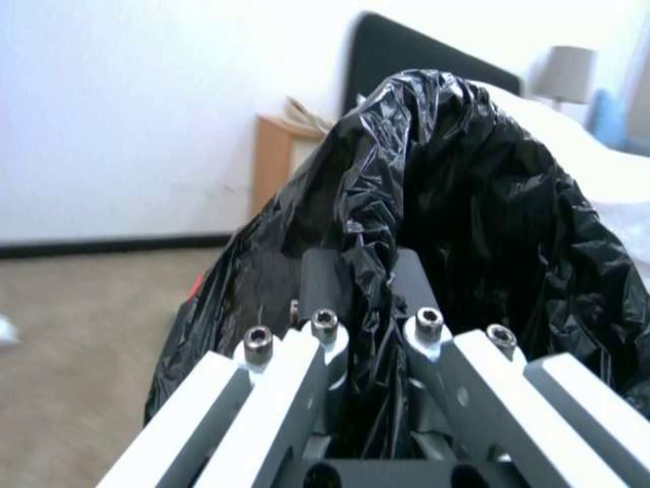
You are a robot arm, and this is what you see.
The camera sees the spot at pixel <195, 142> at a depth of 1.276 meters.
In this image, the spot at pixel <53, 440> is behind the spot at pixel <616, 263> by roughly 0.440 meters.
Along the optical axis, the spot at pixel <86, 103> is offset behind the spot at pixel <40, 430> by 0.428 meters.
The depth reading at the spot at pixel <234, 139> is 1.354 meters.
